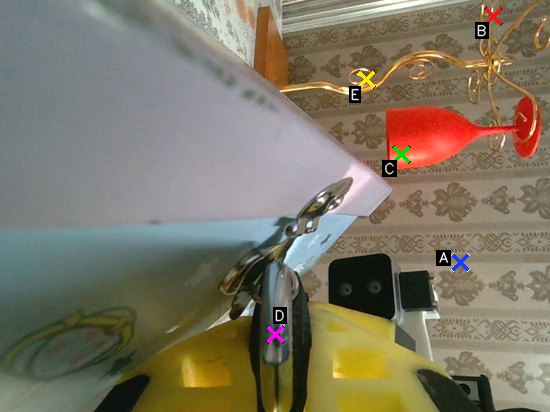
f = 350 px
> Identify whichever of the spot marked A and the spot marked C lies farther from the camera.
the spot marked A
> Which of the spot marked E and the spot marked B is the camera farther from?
the spot marked B
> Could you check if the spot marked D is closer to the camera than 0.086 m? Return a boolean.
true
